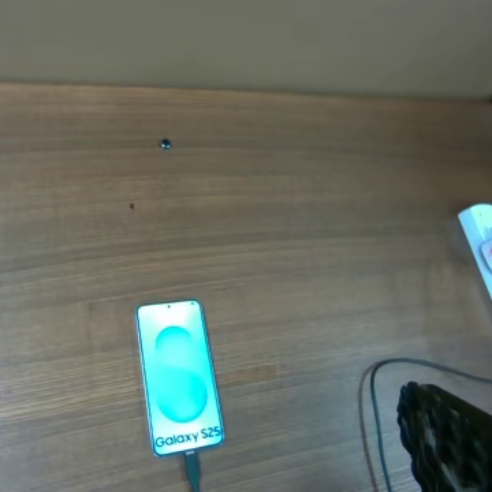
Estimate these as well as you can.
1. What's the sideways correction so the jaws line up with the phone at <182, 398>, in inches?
Left by 0.9 inches
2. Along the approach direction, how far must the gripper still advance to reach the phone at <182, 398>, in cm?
25.2 centimeters
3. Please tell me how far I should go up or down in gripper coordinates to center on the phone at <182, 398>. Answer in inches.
Down by 9.9 inches
